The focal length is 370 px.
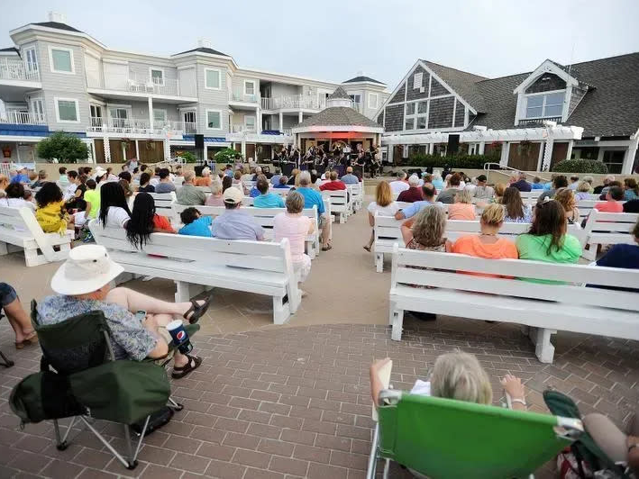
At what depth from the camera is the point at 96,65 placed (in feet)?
86.0

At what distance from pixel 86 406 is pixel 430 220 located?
354 centimetres

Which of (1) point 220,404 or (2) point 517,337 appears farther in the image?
(2) point 517,337

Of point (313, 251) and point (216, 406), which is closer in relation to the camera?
point (216, 406)

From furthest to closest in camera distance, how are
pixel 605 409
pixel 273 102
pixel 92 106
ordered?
pixel 273 102 > pixel 92 106 > pixel 605 409

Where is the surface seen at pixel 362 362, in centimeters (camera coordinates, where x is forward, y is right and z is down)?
(346, 40, 113)

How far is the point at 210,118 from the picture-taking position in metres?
30.3

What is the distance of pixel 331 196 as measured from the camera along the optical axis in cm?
1029

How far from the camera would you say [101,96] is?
2657cm

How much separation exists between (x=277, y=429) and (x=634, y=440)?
1.99m

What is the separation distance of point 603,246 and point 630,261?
5.17 metres

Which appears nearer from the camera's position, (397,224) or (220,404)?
(220,404)

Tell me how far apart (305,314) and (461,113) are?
2547 centimetres

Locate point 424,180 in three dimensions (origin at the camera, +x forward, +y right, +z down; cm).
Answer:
(958, 263, -149)

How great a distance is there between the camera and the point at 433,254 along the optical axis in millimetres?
3661

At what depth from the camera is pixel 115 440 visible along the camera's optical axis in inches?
96.9

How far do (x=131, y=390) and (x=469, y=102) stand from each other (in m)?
28.0

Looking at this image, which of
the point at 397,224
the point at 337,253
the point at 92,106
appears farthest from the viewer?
the point at 92,106

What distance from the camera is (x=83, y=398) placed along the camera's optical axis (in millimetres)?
2054

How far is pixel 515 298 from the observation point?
3.69 meters

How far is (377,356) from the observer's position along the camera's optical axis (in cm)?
356

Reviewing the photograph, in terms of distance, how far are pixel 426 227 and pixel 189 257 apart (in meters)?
2.76

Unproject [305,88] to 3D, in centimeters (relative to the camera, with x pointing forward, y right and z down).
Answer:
(3647, -143, -1470)
